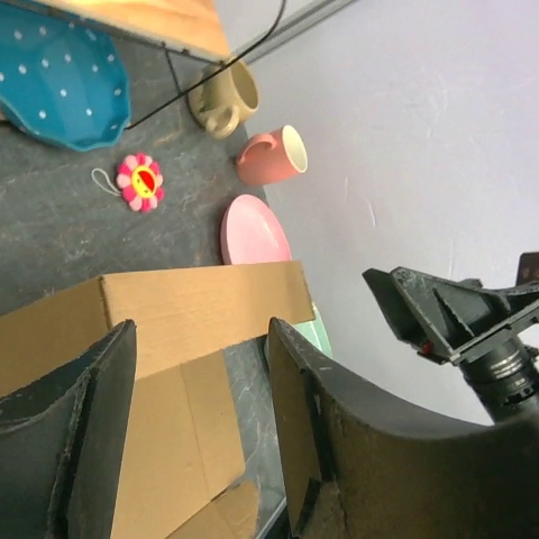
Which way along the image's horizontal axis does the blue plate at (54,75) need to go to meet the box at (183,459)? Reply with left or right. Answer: Right
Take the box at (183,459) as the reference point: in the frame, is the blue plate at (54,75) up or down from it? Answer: Up
